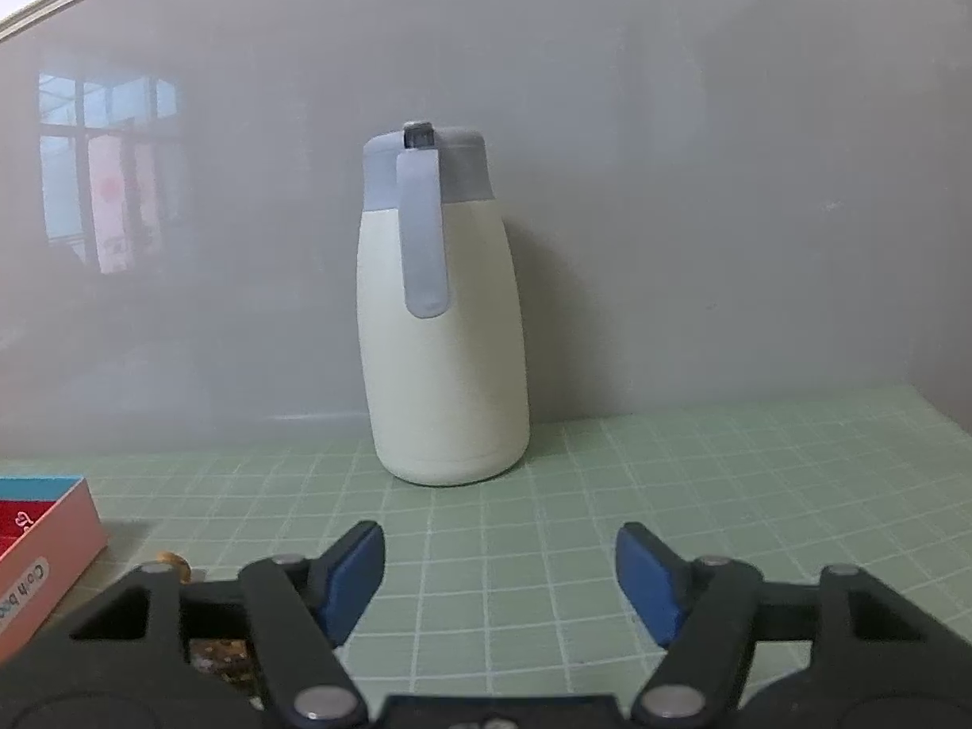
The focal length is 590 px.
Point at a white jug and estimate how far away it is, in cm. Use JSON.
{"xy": [438, 307], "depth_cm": 36.7}
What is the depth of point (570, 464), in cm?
48.3
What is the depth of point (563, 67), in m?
0.486
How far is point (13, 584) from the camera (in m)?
0.262
